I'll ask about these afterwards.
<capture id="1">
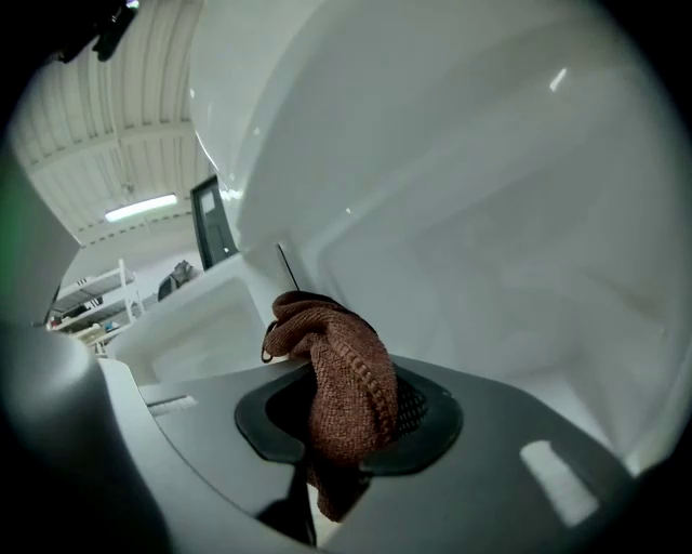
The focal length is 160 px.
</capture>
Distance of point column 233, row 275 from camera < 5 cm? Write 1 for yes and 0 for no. 0
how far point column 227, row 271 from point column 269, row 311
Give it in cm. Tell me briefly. My estimate is 4.9 cm.
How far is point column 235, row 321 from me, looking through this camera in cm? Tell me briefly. Looks like 12.4 cm.
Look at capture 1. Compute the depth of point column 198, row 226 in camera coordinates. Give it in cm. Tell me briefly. Depth: 56.4 cm.
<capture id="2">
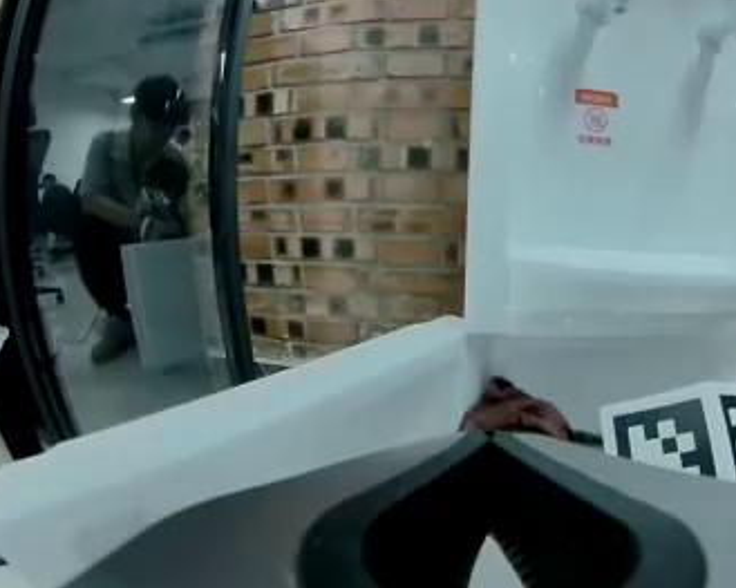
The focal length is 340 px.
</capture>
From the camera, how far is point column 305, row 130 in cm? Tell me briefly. Close to 66.1 cm.
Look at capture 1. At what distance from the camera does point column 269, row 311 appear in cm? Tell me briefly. Roughly 11.8 cm from the viewpoint.
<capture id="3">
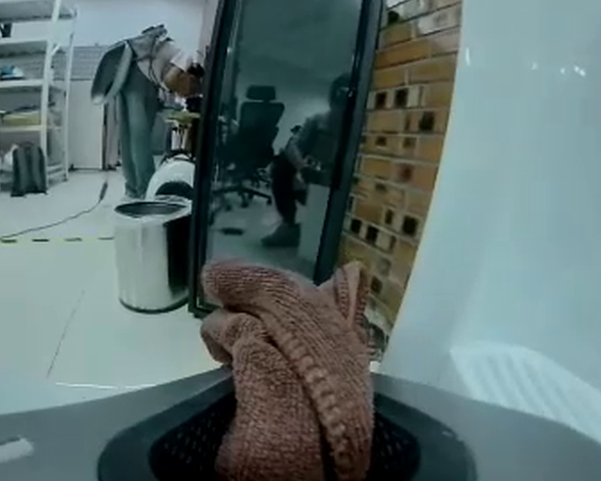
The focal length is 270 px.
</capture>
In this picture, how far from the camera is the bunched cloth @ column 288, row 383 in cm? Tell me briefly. I'd say 7.1 cm.
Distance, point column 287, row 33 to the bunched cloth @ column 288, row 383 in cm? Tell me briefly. Just about 67.9 cm.
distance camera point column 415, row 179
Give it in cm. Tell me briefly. That's 58.5 cm.
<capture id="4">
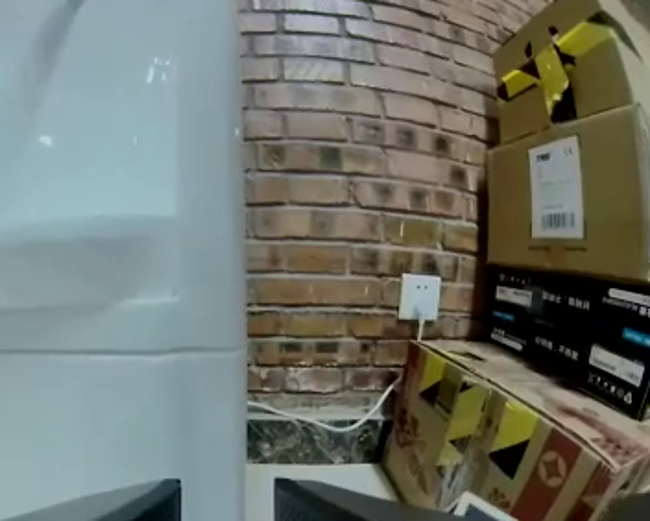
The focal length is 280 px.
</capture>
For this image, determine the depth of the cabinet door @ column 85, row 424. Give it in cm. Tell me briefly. Maybe 8.3 cm.
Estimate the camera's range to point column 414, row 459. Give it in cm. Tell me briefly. About 43.6 cm.
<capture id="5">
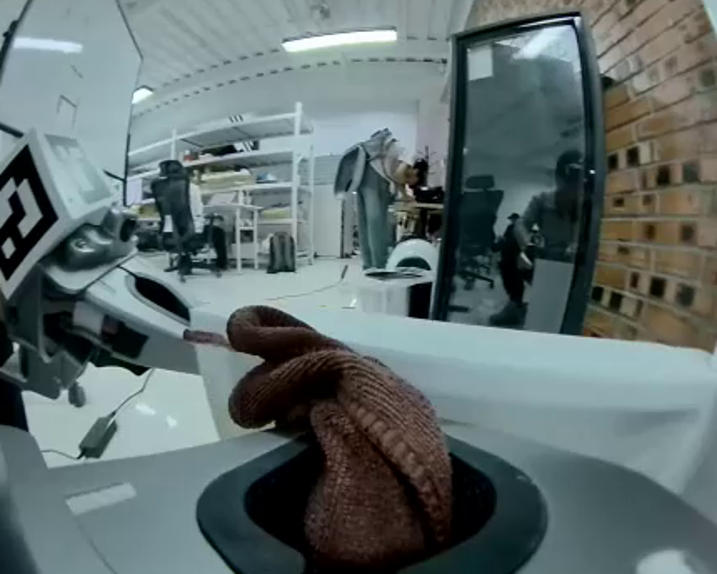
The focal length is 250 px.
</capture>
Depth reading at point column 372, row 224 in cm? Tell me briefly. 204.6 cm from the camera.
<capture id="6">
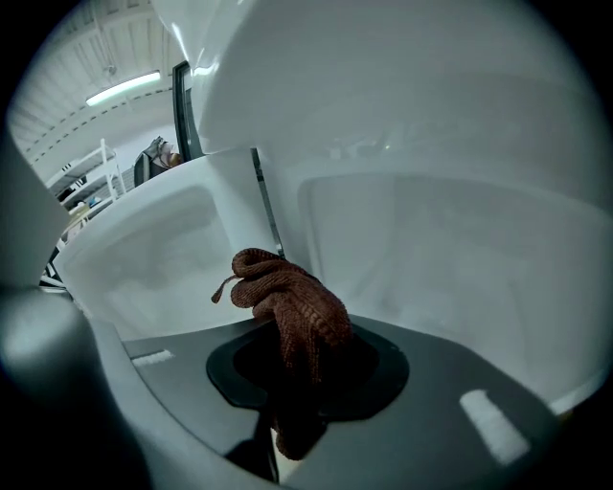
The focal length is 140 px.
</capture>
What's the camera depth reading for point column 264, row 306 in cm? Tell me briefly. Depth: 9.2 cm.
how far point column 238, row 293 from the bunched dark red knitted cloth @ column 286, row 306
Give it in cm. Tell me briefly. Somewhere around 4.6 cm.
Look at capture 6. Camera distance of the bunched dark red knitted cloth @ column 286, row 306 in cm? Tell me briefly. Maybe 7.9 cm.
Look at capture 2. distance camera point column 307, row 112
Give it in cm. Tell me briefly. Depth: 65.0 cm.
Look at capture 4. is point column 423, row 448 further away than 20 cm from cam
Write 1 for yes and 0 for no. 1
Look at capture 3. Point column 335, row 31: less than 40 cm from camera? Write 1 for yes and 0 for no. 0
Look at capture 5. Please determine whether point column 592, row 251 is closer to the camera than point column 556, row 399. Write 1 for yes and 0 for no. 0
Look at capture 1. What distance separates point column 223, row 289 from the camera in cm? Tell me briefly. Its depth is about 11.6 cm.
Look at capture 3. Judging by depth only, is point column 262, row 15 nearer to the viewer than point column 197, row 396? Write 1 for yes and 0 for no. 0
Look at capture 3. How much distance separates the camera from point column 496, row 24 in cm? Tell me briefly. 6.3 cm or so.
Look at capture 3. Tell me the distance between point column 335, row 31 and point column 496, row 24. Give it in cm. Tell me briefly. I'd say 58.2 cm.
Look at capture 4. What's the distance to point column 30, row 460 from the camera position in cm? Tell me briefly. 6.8 cm, roughly.
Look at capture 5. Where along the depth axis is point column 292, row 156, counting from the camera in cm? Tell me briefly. I'd say 298.9 cm.
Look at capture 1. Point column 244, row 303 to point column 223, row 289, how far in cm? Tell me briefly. I'd say 2.3 cm.
